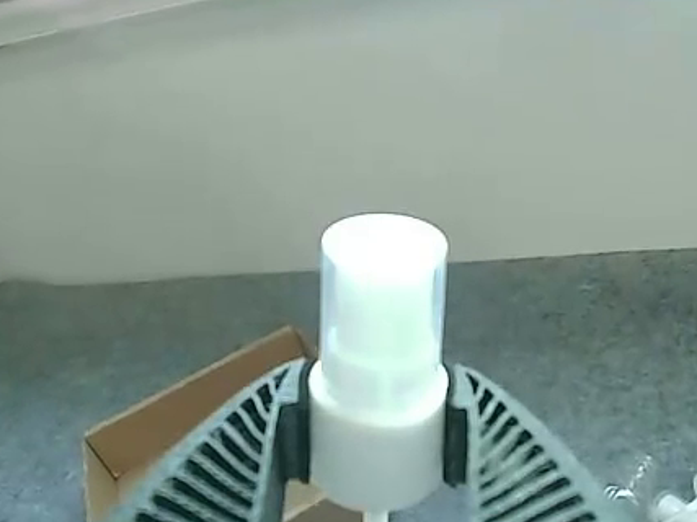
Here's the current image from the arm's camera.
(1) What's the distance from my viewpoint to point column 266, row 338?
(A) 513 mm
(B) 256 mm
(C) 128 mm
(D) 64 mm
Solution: A
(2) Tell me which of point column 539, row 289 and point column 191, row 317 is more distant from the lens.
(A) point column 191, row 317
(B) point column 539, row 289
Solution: A
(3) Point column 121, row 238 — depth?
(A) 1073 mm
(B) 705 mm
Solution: B
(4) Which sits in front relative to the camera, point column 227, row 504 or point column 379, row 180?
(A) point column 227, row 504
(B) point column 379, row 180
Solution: A
